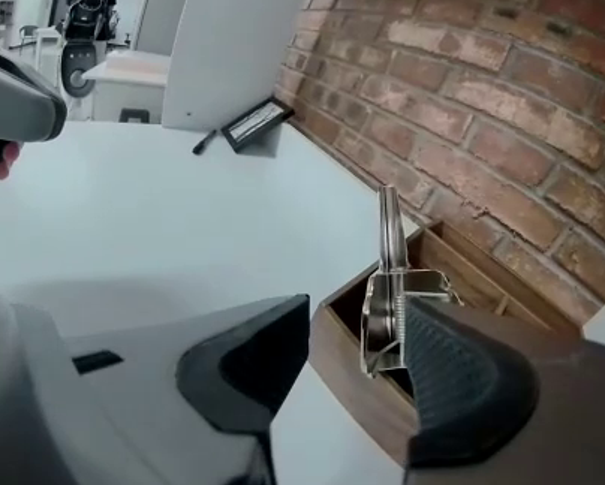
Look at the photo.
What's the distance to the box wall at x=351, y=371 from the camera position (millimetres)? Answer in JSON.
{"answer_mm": 152}
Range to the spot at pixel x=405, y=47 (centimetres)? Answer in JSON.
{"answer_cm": 26.0}
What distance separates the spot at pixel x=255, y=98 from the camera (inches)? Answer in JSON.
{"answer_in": 19.0}
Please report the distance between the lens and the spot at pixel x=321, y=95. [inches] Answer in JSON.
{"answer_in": 17.6}
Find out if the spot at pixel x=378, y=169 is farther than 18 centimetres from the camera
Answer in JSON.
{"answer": true}
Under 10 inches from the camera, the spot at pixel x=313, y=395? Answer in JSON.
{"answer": true}
